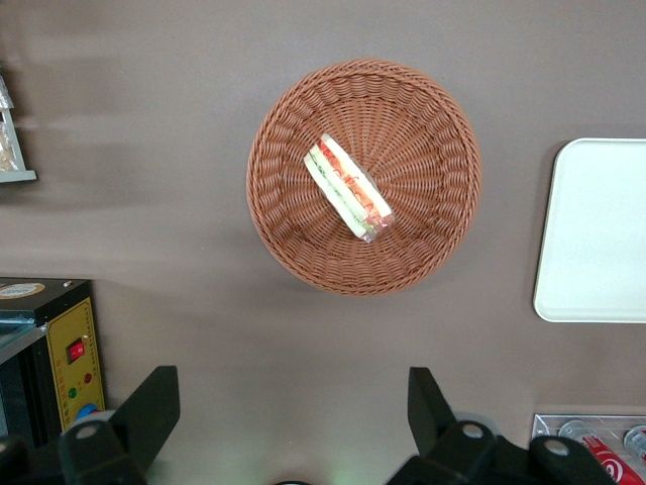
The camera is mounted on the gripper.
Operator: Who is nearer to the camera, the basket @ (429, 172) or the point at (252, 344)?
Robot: The basket @ (429, 172)
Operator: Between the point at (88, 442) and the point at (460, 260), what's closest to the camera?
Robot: The point at (88, 442)
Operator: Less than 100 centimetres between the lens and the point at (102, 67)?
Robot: Yep
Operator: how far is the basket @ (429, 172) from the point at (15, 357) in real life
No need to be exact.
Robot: 56 centimetres
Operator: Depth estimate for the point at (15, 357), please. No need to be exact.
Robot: 47 centimetres
